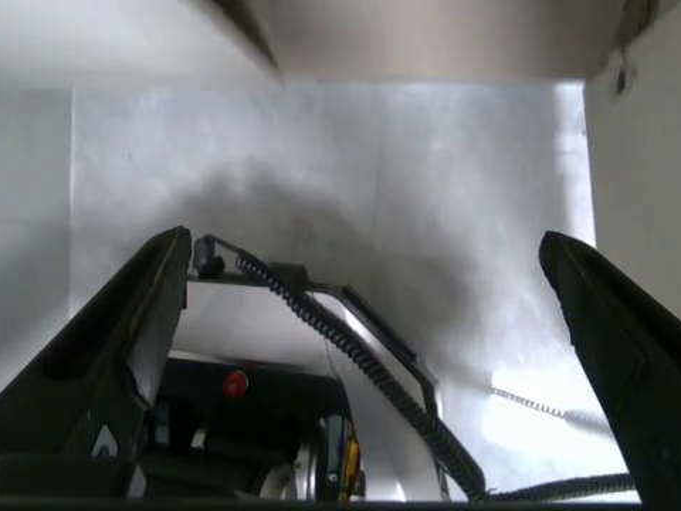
**Question:** Is the camera more than 1 meter away from pixel [162, 447]?
**Answer:** no

**Question:** Can you estimate how far pixel [531, 305] is from pixel [162, 447], in m?
**Answer:** about 0.539 meters

**Question:** distance from pixel [475, 60] to pixel [7, 205], in m?
**Answer:** about 0.729 meters

